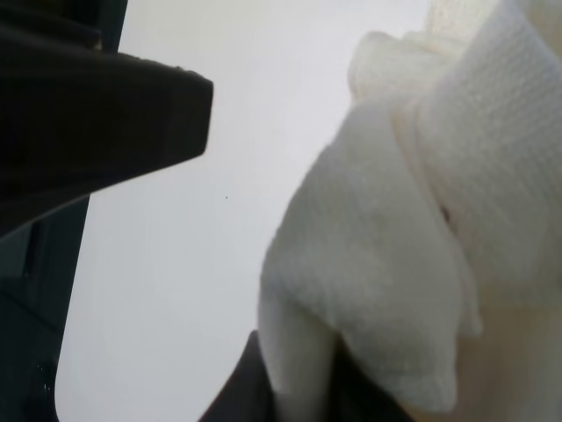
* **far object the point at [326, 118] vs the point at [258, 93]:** the point at [258, 93]
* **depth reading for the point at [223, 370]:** 26.3 cm
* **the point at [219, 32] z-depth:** 28.5 cm
